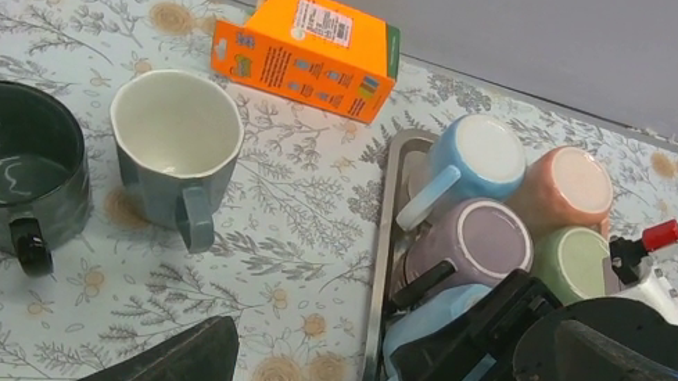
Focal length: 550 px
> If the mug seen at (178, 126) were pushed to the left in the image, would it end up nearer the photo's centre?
No
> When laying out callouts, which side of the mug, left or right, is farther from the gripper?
Left
